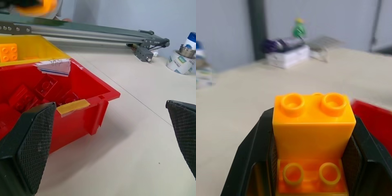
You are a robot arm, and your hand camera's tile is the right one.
The estimated depth of the block near (313, 126) from the camera is 65 mm.
The surface at (325, 151) sits 75 mm from the camera.
Measured from the camera, the surface at (297, 53) is 660 mm away.
The depth of the surface at (361, 138) is 67 mm.
Looking through the camera, the surface at (330, 179) is about 72 mm away.
